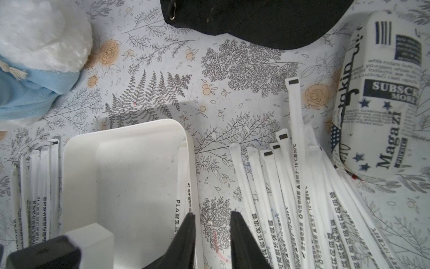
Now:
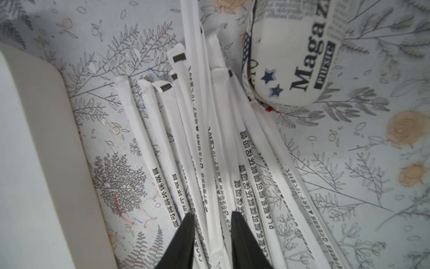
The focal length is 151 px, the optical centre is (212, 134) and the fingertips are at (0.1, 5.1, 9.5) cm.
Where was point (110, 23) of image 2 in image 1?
[231, 110]
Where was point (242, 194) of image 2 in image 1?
[334, 246]
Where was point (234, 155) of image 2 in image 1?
[326, 211]
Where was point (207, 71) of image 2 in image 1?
[306, 148]
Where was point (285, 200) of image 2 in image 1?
[374, 258]
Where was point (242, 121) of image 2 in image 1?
[330, 184]
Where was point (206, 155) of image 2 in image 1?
[304, 208]
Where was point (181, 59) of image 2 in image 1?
[285, 137]
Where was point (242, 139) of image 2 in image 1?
[331, 198]
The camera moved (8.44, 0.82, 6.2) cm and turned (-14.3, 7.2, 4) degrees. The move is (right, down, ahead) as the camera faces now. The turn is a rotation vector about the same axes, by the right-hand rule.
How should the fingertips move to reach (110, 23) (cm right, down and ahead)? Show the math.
Match in image 1: (231, 110)
Lens distortion: small
Corrected for the turn = (231, 110) rotated by (14.3, -7.2, -4) degrees = (209, 68)
Disparity in x = 209 - 110 = 99 px
Pixels from centre = 209 - 212 = -3 px
Depth = (focal length × move right - pixels from centre × move ahead) / disparity = (151 × 8.44 - (-3) × 6.2) / 99 = (1274.44 - (-18.6)) / 99 = 1293.04 / 99 = 13.1 cm
Right of the camera ≈ -9.0 cm
Down from the camera ≈ -9.0 cm
From the fingertips = (right, down, depth) - fingertips = (-9.0, -9.0, 13.1) - (0.1, 5.1, 9.5) = (-9.1, -14.1, 3.6) cm
If I closed now, would that point be between the fingertips? no
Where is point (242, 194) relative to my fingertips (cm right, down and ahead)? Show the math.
Match in image 1: (334, 246)
Lens distortion: small
Corrected for the turn = (334, 246) rotated by (14.3, -7.2, -4) degrees = (298, 184)
Disparity in x = 298 - 242 = 56 px
Pixels from centre = 298 - 212 = 86 px
Depth = (focal length × move right - pixels from centre × move ahead) / disparity = (151 × 8.44 - 86 × 6.2) / 56 = (1274.44 - 533.2) / 56 = 741.24 / 56 = 13.2 cm
Right of the camera ≈ 2.6 cm
Down from the camera ≈ 4.9 cm
From the fingertips = (right, down, depth) - fingertips = (2.6, 4.9, 13.2) - (0.1, 5.1, 9.5) = (2.5, -0.2, 3.7) cm
If I closed now, would that point be between the fingertips? no
